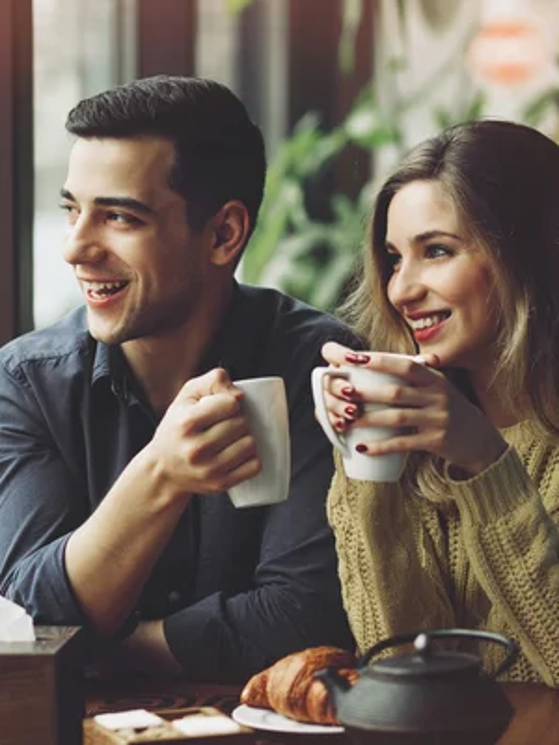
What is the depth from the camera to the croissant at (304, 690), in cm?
208.2
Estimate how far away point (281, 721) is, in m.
2.07
